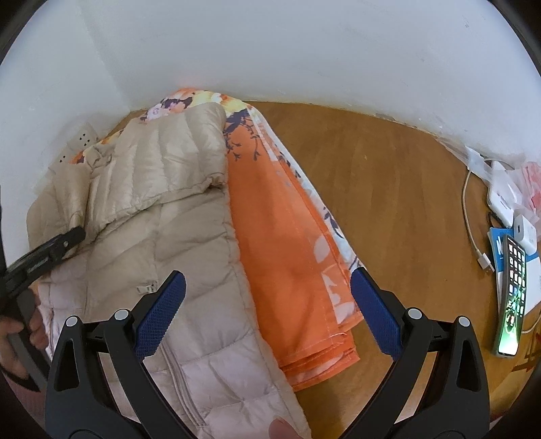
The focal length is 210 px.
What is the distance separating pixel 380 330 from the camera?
6.9 centimetres

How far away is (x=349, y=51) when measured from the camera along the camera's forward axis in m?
0.220

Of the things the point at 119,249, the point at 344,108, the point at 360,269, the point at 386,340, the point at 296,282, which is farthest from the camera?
the point at 344,108

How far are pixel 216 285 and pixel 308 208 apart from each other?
0.114 meters

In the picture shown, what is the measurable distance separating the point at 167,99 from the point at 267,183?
349 mm

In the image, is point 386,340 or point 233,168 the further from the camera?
point 233,168

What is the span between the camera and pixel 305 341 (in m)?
0.140

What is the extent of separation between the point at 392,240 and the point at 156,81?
0.592 m

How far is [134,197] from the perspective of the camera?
0.205 metres

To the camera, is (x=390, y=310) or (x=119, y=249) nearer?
(x=390, y=310)

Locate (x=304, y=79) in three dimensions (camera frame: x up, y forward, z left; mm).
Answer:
(240, 294, -64)

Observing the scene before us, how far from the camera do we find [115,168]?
0.246 metres

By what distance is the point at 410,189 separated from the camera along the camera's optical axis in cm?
21.1

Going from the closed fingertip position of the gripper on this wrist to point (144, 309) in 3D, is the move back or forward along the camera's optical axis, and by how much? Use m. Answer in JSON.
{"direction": "back", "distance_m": 0.062}

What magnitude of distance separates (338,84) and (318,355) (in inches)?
14.66

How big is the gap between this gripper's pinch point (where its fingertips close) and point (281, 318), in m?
0.052

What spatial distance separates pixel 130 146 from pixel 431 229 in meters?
0.467

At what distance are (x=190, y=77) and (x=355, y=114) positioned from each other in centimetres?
35.2

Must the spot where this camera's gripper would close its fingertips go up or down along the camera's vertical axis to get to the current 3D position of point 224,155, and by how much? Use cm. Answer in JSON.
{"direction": "up", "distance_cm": 10.4}

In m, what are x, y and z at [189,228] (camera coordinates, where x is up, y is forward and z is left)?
(-0.010, 0.188, 0.076)

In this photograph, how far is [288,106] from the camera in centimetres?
33.6

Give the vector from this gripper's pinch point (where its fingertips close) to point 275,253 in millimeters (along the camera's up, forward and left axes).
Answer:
(5, 52, -6)

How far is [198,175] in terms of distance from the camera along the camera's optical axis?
0.215 metres

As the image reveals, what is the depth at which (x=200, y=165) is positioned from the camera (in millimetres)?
218

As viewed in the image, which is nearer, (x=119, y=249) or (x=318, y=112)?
(x=119, y=249)

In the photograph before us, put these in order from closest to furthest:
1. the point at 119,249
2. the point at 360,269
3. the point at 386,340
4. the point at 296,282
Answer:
the point at 386,340, the point at 360,269, the point at 296,282, the point at 119,249

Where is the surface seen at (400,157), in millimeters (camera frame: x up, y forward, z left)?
(86, 239, -187)
